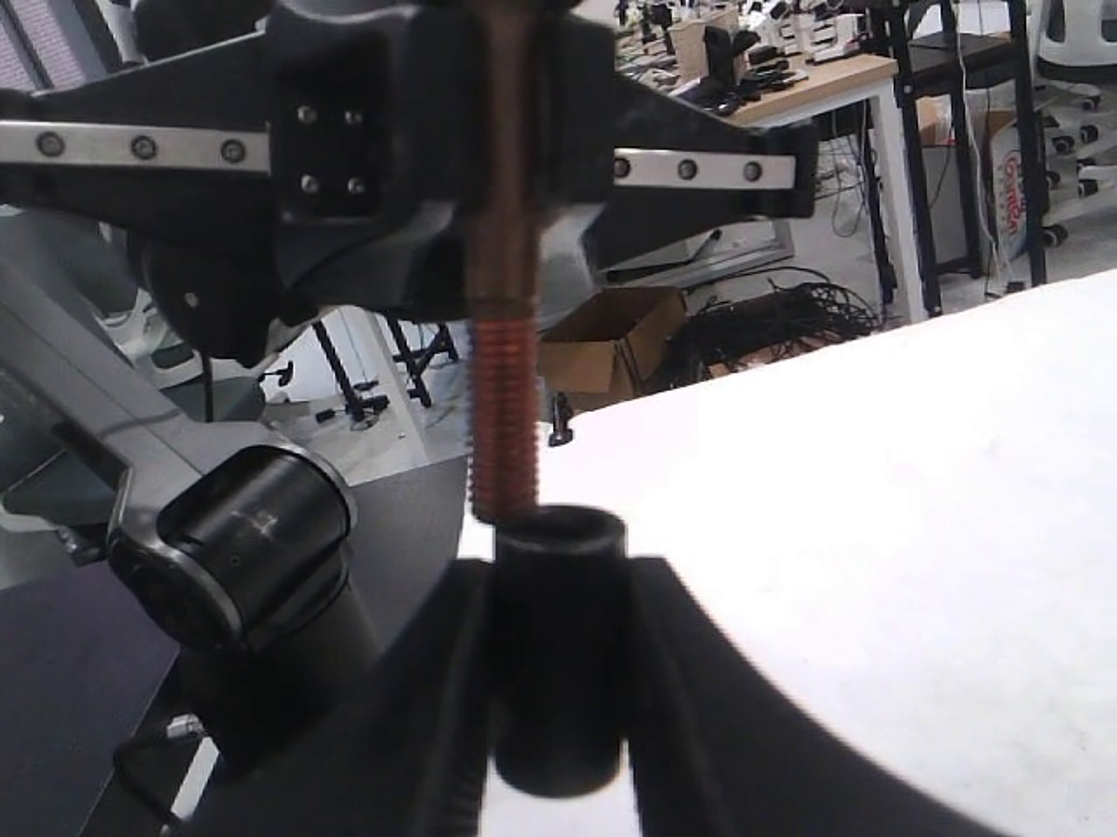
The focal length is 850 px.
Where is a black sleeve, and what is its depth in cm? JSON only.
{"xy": [559, 654], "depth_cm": 10.3}
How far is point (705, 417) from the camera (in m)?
0.67
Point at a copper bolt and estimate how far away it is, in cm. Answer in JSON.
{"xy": [503, 421], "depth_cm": 11.0}
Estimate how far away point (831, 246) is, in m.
2.91
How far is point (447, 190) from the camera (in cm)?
9.7
